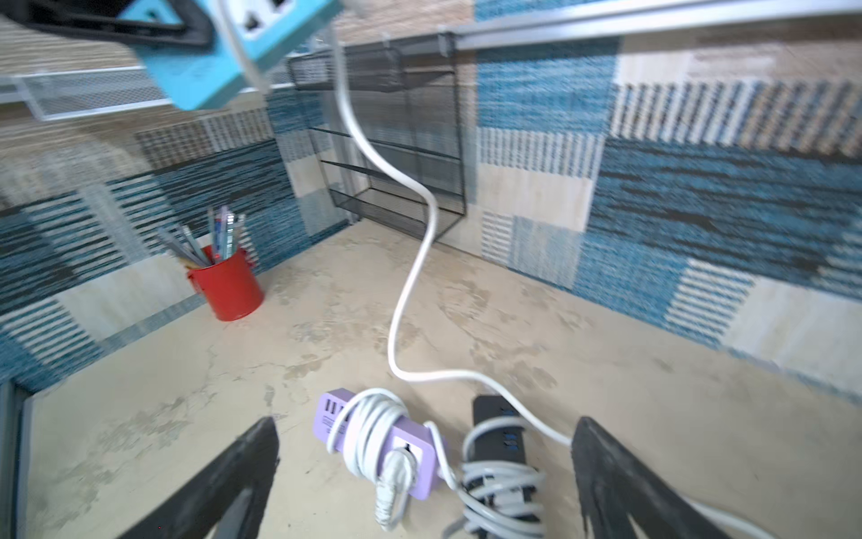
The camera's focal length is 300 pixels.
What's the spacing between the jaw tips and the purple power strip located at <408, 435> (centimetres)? 24.2 cm.
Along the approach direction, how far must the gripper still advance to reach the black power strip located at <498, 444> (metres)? 0.135 m.
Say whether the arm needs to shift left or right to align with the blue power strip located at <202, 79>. Left.
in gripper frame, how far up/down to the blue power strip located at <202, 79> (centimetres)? 10.0 cm up.
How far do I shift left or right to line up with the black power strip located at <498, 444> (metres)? 0.071 m right.
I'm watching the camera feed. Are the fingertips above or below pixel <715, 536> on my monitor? Above.
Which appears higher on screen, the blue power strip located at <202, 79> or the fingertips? The blue power strip located at <202, 79>.
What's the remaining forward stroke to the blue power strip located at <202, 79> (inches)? 5.4 in.
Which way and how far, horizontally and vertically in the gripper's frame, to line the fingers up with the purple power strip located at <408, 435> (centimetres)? 2.0 cm left, 19.4 cm down.
